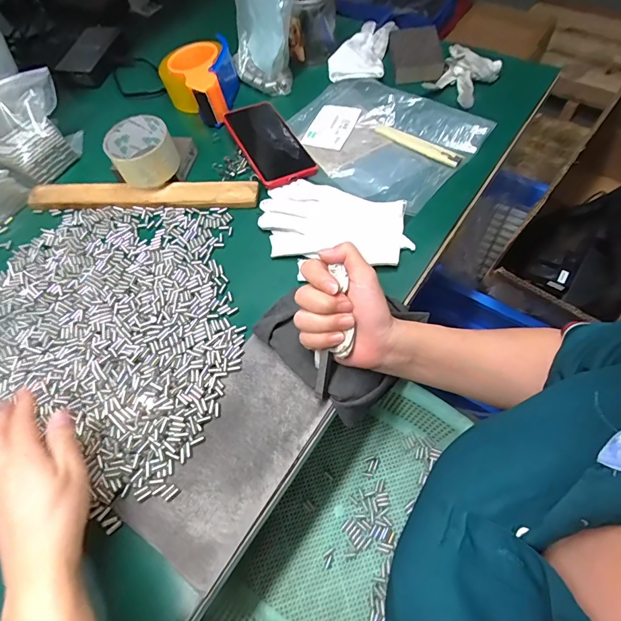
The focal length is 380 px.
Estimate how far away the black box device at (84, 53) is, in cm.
62.5
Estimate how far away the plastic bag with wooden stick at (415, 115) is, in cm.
50.0
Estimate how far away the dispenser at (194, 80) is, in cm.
54.7
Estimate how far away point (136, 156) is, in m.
0.458
